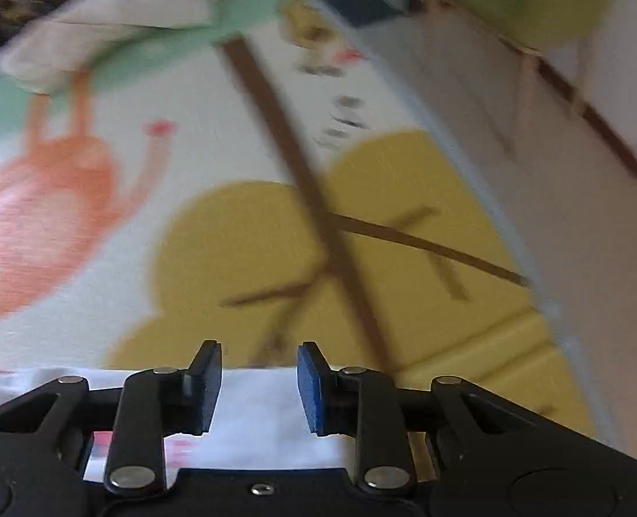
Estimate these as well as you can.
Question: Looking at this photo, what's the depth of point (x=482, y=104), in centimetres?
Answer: 135.3

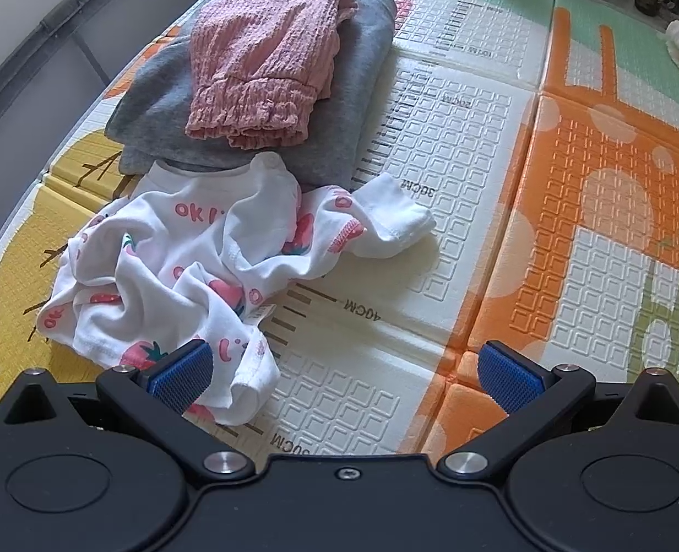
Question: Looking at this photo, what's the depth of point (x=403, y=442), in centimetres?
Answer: 25.2

